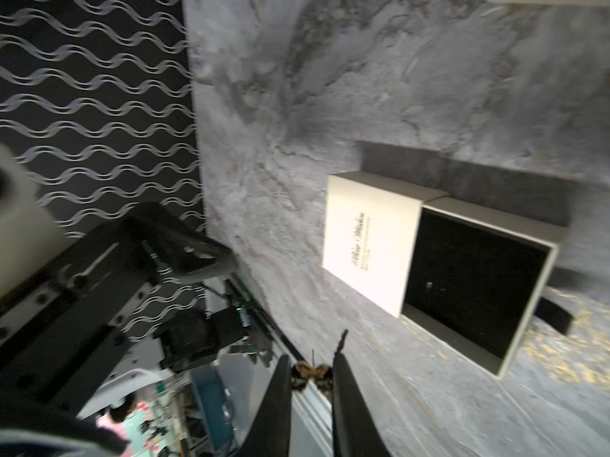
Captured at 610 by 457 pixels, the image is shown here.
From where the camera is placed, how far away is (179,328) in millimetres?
444

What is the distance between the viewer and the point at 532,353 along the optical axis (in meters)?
0.143

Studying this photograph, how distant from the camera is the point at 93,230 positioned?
19.2 cm

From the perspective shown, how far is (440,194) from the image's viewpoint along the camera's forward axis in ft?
0.523

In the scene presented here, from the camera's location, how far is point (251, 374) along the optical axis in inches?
22.60

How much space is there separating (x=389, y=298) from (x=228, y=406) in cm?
81.3

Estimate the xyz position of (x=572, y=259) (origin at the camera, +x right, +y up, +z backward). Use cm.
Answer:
(13.3, -1.4, -12.2)

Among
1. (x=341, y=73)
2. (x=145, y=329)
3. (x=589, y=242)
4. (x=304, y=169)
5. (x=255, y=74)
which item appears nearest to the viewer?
(x=589, y=242)

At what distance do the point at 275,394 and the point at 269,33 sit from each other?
329mm

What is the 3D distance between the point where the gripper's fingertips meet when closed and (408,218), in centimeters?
9.8

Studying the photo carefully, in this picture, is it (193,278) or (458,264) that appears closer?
(458,264)

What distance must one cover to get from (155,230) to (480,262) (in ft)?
0.747

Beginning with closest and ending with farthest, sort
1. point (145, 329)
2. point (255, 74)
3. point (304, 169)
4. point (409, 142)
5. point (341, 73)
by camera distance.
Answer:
point (409, 142) → point (341, 73) → point (304, 169) → point (255, 74) → point (145, 329)

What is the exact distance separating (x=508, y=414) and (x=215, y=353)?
1.407ft

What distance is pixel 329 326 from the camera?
0.302 metres

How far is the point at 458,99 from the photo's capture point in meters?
0.148

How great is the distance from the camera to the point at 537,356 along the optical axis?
0.466 feet

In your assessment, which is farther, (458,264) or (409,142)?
(409,142)

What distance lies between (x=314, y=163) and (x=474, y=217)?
0.168 m

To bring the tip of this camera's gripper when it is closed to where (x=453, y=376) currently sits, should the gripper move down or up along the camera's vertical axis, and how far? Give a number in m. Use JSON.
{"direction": "down", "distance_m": 0.053}

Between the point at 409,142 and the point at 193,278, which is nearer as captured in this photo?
the point at 409,142

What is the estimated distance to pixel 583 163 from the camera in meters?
0.112

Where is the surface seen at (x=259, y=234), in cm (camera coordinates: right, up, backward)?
(-7.3, -0.7, -41.2)

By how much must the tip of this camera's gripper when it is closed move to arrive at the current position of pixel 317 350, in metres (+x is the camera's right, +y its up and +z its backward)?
(0.012, -0.099, -0.241)

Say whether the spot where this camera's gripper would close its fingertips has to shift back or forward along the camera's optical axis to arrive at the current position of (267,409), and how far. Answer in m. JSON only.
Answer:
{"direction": "back", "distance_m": 0.026}

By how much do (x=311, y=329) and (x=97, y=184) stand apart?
54.5cm

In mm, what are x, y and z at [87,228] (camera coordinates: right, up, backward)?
(-470, 0, -575)
